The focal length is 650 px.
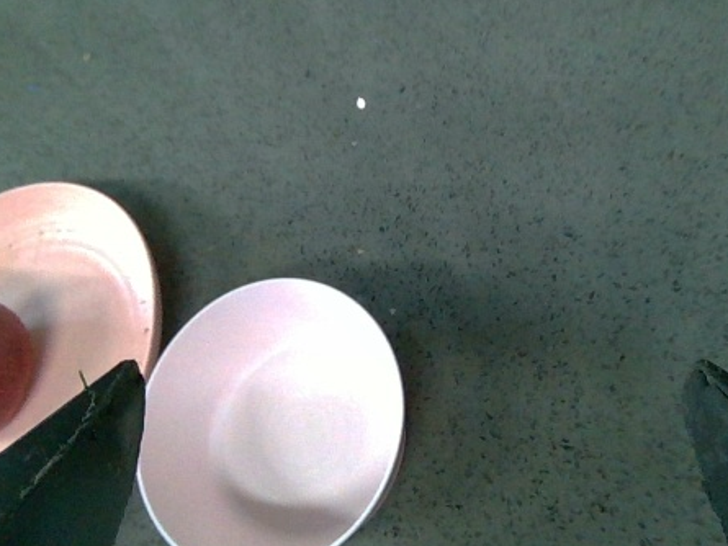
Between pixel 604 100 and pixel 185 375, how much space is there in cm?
24.8

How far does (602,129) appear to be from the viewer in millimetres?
324

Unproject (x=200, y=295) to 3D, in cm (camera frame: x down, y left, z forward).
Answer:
(1.2, 9.0, 35.7)

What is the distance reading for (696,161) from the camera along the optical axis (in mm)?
301

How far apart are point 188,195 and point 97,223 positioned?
0.055 meters

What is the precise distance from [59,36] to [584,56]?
1.351 ft

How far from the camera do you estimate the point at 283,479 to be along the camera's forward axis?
0.296 metres

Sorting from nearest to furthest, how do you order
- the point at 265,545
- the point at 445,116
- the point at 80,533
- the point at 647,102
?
the point at 80,533, the point at 265,545, the point at 647,102, the point at 445,116

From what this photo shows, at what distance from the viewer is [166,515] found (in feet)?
0.893

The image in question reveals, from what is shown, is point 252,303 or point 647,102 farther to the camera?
point 647,102

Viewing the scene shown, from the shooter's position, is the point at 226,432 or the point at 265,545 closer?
the point at 265,545

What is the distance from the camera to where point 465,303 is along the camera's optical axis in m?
0.306

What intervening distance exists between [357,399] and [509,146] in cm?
15.1

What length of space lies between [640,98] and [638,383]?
148mm

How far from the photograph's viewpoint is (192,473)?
0.962 ft

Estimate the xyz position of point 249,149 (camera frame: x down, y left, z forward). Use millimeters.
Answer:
(-76, 70, 393)

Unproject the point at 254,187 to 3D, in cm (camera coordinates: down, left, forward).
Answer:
(-5.1, 6.4, 37.9)

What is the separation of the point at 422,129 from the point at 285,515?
20.9 centimetres

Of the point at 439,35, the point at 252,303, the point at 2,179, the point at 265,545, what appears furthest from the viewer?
the point at 2,179

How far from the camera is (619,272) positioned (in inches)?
11.42

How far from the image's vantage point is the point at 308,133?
1.260 ft

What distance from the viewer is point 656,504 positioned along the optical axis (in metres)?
0.248
